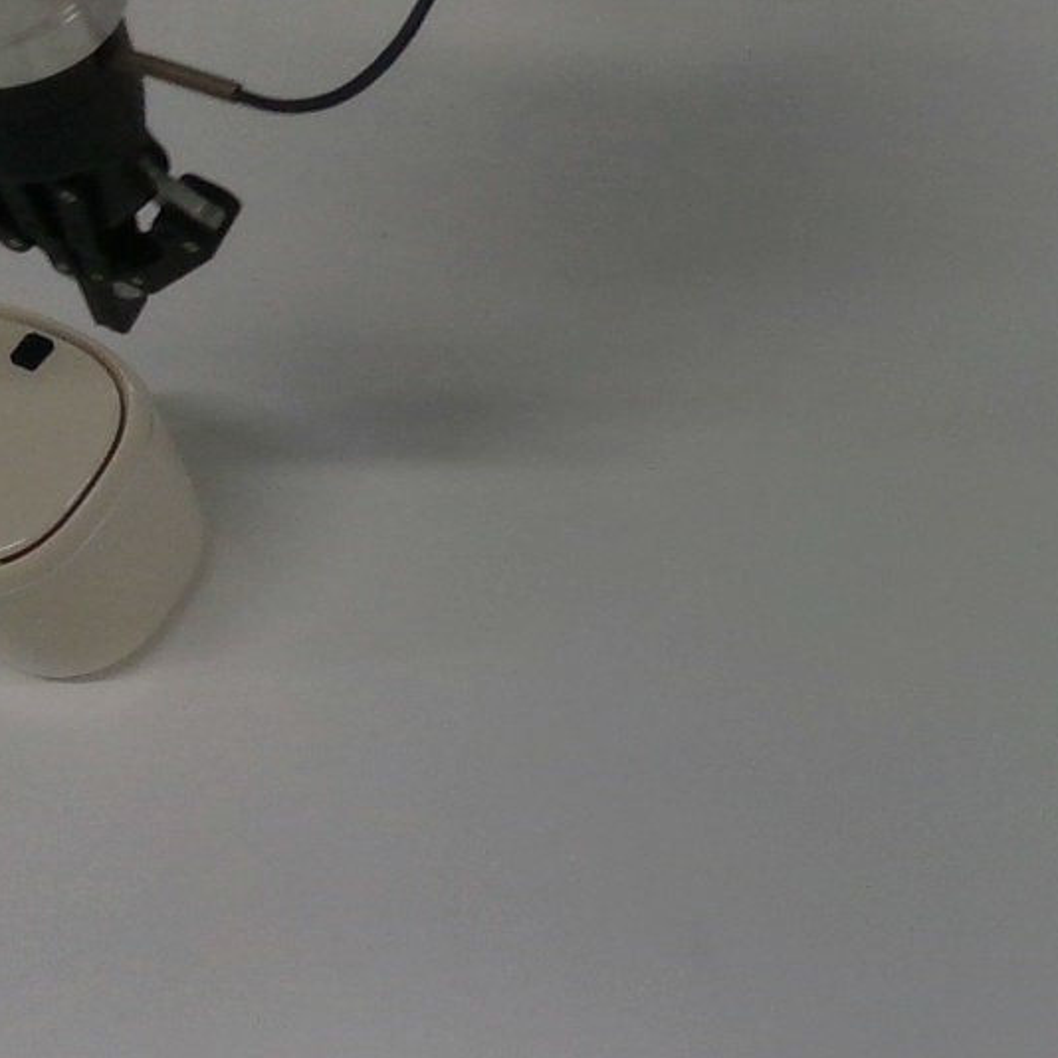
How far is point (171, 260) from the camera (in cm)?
67.0
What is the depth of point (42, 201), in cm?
66.3
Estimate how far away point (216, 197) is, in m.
0.664
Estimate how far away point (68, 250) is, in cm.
68.9
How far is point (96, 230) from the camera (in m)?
0.664
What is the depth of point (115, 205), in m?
0.650
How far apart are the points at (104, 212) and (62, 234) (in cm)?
3.6
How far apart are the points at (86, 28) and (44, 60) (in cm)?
1.7
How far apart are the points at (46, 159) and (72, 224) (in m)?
0.061
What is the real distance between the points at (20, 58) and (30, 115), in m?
0.033
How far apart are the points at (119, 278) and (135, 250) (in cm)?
1.9
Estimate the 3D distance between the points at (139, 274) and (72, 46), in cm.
13.7
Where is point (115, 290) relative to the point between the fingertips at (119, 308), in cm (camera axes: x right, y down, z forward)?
0.8, -0.4, -2.6
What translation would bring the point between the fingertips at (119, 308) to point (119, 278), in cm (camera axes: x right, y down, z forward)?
1.4, -0.7, -3.7
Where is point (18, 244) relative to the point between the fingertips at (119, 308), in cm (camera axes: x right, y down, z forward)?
-2.2, -1.9, -4.7
